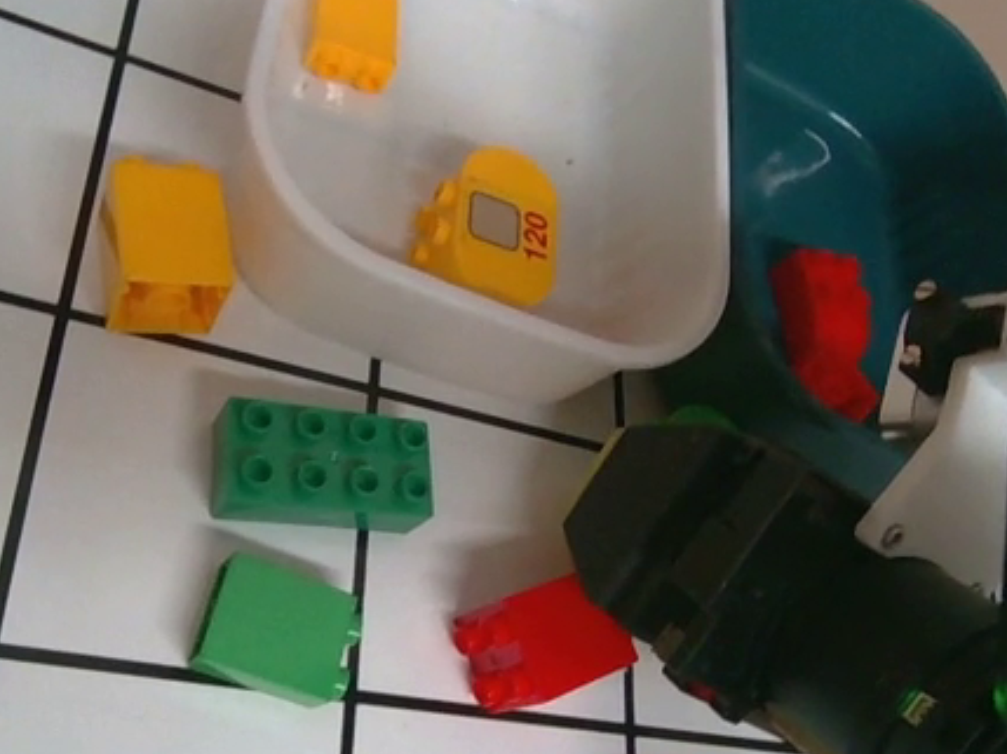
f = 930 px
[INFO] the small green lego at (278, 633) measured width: 0.04 m
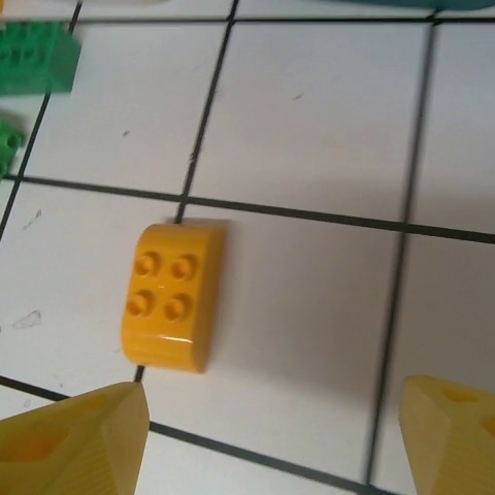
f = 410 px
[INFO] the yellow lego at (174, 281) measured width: 0.04 m
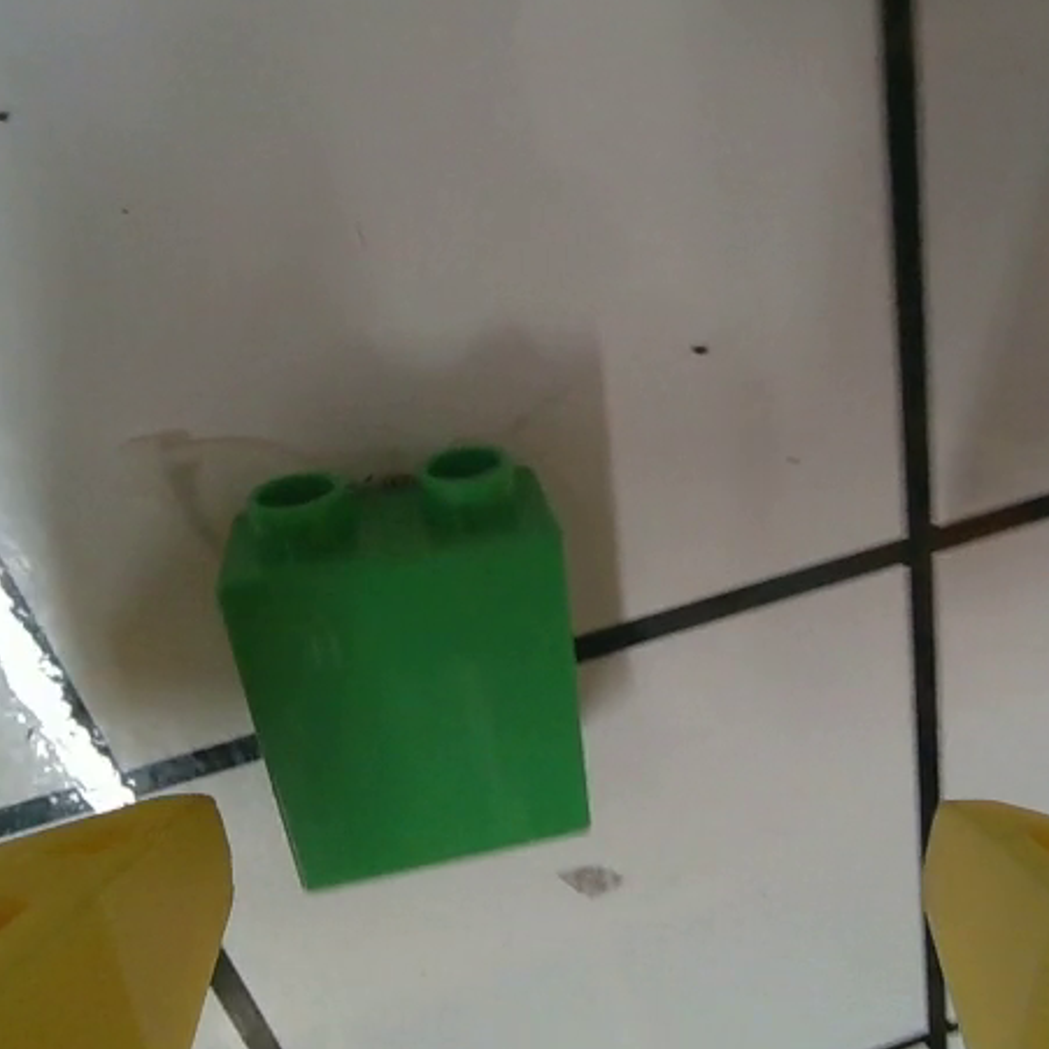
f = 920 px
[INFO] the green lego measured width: 0.03 m
